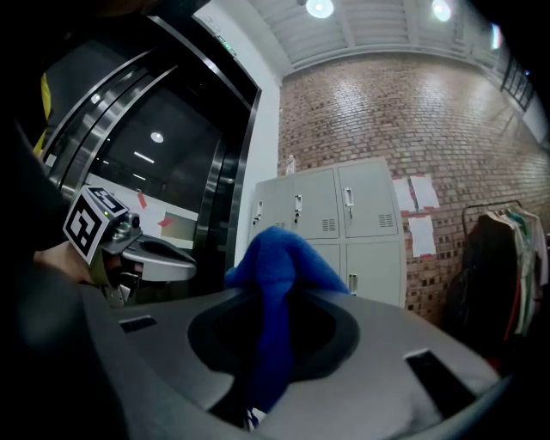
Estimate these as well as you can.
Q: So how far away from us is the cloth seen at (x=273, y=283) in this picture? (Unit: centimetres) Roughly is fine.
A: Looks like 9 cm.
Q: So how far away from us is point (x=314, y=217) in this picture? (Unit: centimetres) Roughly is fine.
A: Looks like 71 cm.
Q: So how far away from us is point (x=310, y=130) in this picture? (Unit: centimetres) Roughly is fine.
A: Looks like 143 cm.
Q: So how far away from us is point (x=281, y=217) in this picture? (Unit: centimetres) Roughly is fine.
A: Looks like 81 cm.
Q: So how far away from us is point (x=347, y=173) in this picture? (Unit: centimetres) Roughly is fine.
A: Looks like 68 cm.
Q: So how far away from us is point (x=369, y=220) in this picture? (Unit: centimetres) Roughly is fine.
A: Looks like 57 cm.
